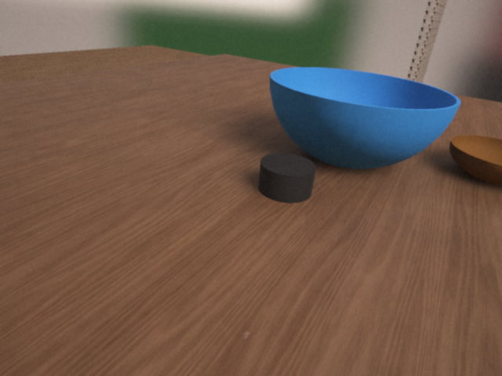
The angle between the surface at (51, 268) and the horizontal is 0°.
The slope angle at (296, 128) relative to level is 61°.
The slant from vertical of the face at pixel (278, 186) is 0°.
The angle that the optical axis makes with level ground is 27°.
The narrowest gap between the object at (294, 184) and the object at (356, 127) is 2.1cm.
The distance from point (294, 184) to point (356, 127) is 6.5cm.
